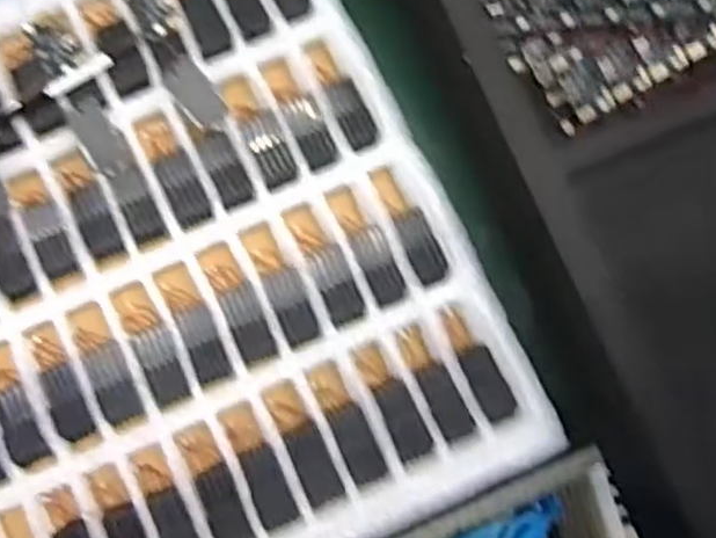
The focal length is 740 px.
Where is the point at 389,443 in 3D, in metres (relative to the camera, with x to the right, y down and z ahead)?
(0.013, 0.087, 0.387)

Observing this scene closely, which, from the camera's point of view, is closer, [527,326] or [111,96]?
[111,96]

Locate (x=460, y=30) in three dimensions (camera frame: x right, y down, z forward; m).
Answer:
(0.051, -0.127, 0.411)

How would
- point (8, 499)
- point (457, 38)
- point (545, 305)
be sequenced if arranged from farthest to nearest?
point (545, 305) → point (457, 38) → point (8, 499)

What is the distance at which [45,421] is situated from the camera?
351mm

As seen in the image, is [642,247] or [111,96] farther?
[642,247]

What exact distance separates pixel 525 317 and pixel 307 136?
0.594ft

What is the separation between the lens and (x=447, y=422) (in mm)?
395

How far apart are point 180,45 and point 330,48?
8.2 cm

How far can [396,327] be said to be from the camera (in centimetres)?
39.3

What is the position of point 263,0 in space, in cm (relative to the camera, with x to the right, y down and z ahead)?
(-5.2, -14.5, 39.4)

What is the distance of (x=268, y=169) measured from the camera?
388mm

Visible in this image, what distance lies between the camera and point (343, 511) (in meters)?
0.382

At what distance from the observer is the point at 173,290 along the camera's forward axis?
0.381 m

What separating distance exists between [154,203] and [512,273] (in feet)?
0.721

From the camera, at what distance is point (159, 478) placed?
14.85 inches

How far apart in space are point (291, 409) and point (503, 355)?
110 millimetres

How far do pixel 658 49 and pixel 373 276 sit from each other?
201 millimetres

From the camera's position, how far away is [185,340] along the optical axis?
36.8 centimetres

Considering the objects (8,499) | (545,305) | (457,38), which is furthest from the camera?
(545,305)

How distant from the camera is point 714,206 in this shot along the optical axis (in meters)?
0.416

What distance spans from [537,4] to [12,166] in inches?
11.69

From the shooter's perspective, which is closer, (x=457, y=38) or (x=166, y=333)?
(x=166, y=333)
